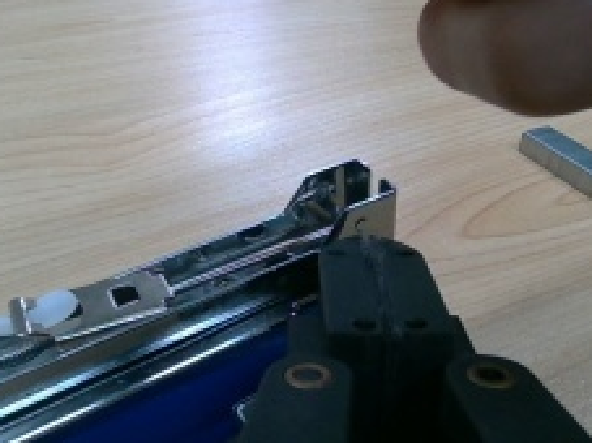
distance from camera to the point at column 144, row 360, in centimetres? Number only. -> 8.3
Is the point at column 19, row 212 less than 40 cm away from where the picture was taken? Yes or no? -> yes
What is the distance between the camera and the point at column 243, row 204, in centimetres? Number only. -> 18.2
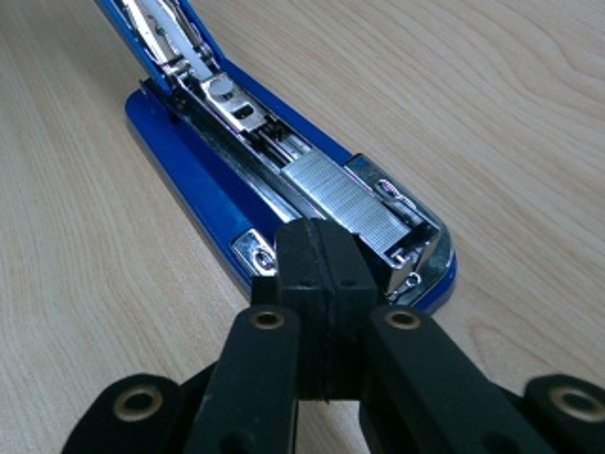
distance from camera to the point at column 307, row 299, in centimetres? Number only. -> 7.6
Is the staple strip at pixel column 346, row 193 less than 7 cm away from where the picture was taken? Yes or no? -> no
What is the distance between the camera and the point at column 568, row 116, in centimetres? Number only. -> 16.7
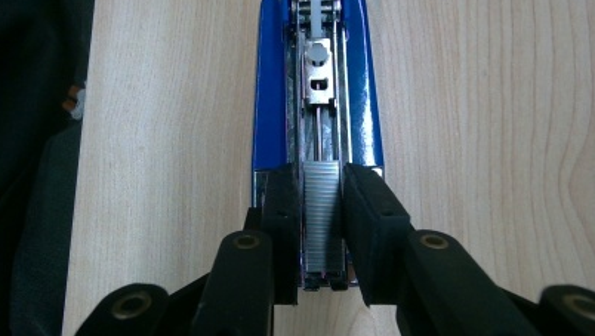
distance from camera to the point at column 64, row 104, in centimetres? Number only. -> 22.2
Is the stapler at pixel column 316, row 104 less than 5 cm away from where the picture was taken? Yes or no? -> no
What is the distance between the camera and the point at column 375, row 91, in centimetres? Number only. -> 14.0
